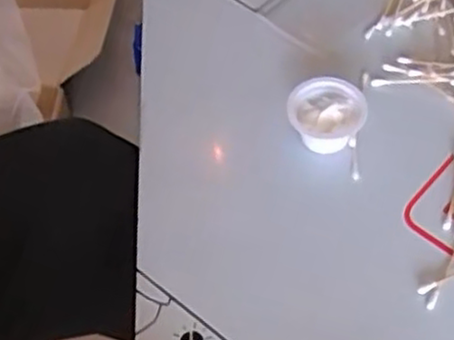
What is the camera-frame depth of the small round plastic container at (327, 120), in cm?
49.4
